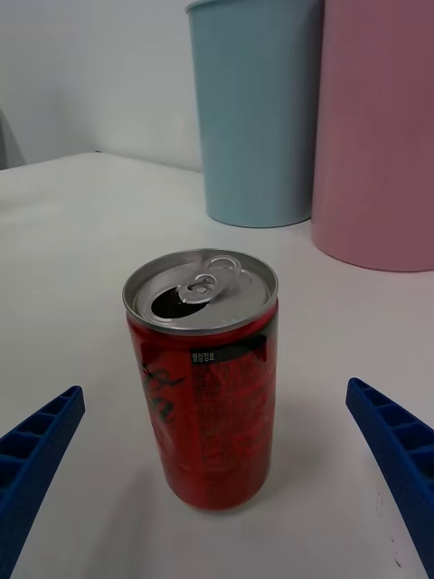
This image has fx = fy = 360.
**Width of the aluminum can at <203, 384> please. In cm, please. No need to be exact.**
5

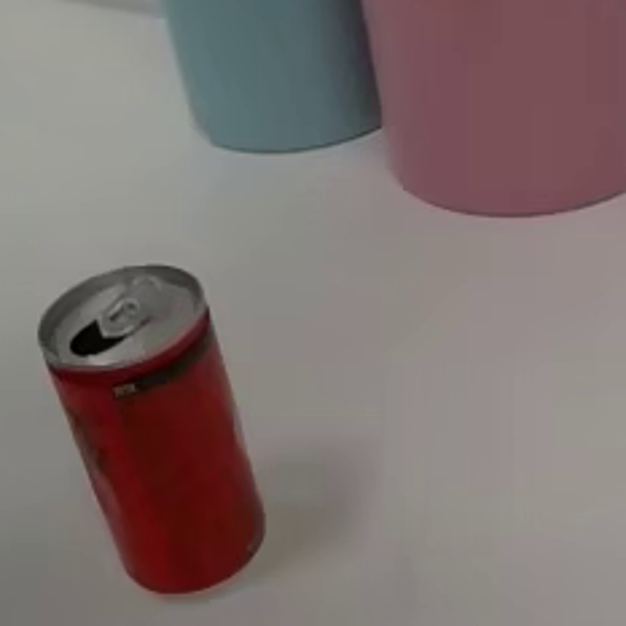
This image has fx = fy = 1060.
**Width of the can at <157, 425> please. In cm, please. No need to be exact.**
5

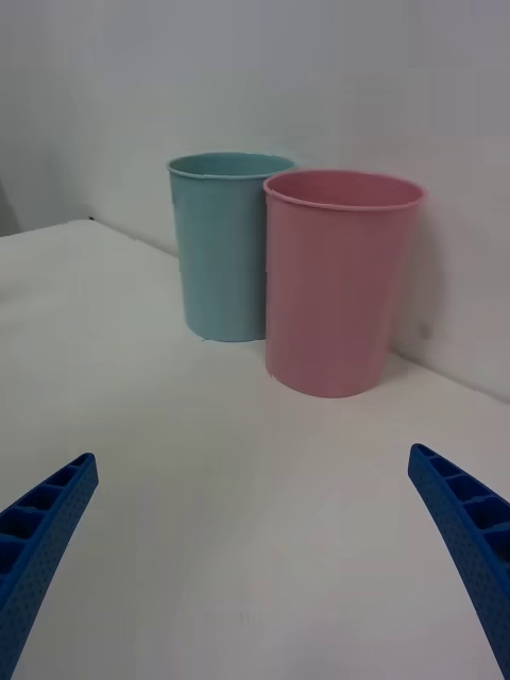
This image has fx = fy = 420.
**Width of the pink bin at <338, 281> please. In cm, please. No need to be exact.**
14

